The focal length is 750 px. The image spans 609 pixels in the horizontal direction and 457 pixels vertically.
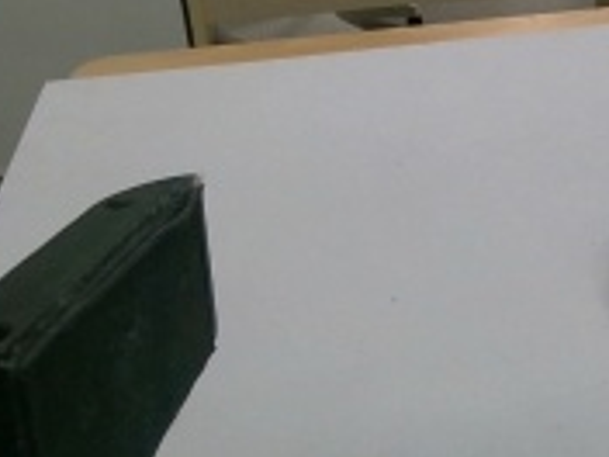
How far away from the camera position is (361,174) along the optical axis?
30.3cm

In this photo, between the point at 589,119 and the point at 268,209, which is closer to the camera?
the point at 268,209

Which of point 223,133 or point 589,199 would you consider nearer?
point 589,199

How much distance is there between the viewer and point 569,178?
0.285 meters

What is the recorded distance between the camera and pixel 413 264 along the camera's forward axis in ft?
0.814

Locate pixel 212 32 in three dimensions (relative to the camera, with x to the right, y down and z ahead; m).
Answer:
(-0.165, -0.364, 1.426)

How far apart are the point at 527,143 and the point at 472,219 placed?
0.067 metres

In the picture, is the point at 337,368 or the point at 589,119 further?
the point at 589,119

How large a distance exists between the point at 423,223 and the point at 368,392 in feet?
0.273

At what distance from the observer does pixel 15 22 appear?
133.2 cm

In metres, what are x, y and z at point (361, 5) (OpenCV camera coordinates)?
(0.111, -0.433, 1.435)

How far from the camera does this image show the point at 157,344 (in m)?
0.086

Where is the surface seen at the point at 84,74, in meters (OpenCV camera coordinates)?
(-0.129, -0.094, 0.481)

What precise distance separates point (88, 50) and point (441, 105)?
1137 mm

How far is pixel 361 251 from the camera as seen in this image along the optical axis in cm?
25.8

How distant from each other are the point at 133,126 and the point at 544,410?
23.9 centimetres

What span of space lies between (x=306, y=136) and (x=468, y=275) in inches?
4.88

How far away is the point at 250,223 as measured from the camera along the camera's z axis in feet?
0.921

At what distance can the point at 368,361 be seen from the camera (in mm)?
213

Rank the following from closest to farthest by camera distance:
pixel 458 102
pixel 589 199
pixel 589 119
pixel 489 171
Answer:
pixel 589 199 → pixel 489 171 → pixel 589 119 → pixel 458 102

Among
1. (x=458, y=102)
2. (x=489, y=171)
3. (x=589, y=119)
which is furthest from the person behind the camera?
(x=458, y=102)

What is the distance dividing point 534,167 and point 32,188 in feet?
0.649

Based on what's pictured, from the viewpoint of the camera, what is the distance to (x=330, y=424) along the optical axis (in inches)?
7.73
